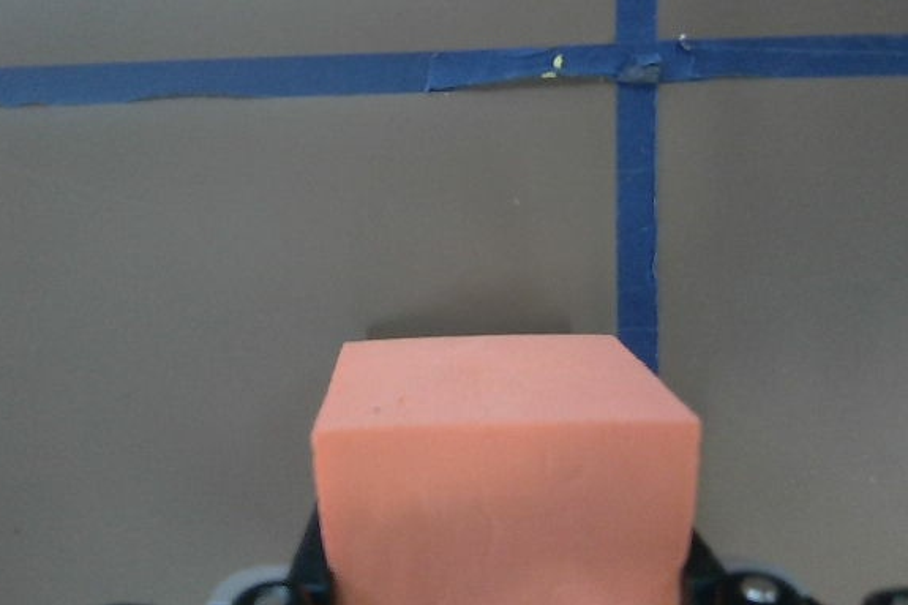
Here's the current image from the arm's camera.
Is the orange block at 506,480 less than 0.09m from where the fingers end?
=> Yes.
